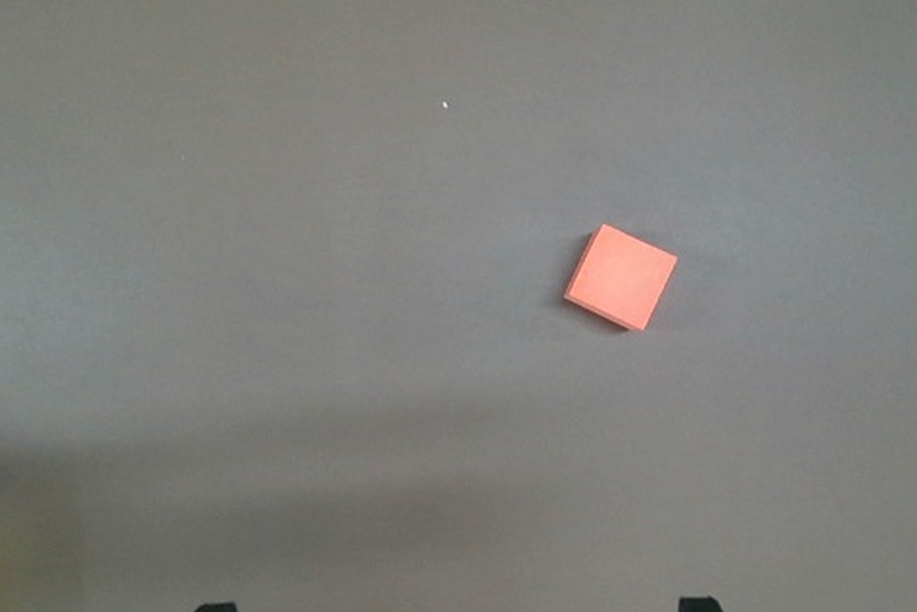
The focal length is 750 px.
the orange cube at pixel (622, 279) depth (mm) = 552
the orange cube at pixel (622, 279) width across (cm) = 6.5
